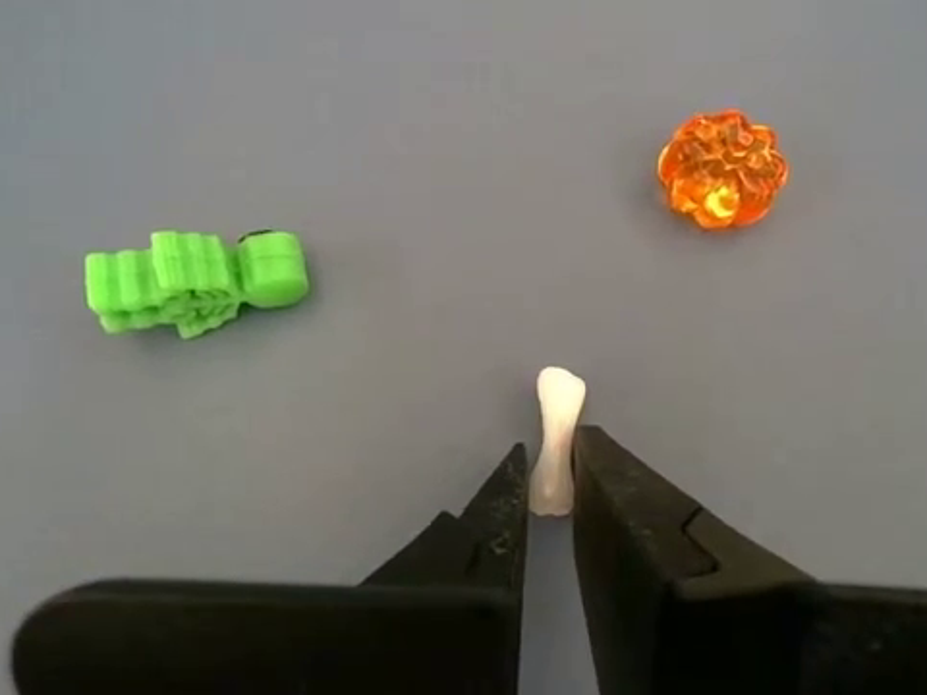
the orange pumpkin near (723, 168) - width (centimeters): 2.2
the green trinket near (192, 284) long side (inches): 1.4
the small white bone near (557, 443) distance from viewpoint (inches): 4.1
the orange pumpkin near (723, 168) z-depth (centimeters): 11.6
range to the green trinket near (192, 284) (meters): 0.099
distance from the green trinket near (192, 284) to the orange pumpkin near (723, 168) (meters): 0.096
